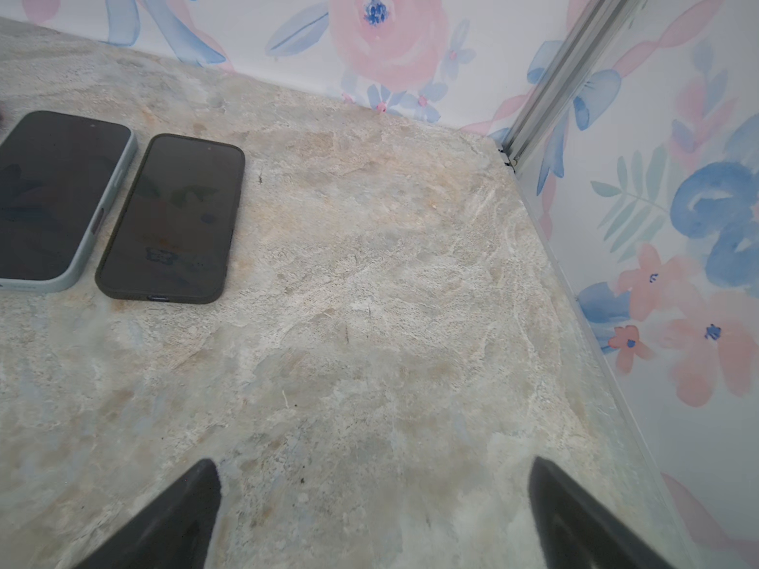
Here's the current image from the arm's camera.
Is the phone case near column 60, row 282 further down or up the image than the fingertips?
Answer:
Up.
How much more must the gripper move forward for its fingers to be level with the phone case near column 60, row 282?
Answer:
11.9 cm.
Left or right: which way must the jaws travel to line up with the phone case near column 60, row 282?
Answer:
Left.
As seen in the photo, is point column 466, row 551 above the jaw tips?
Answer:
No.
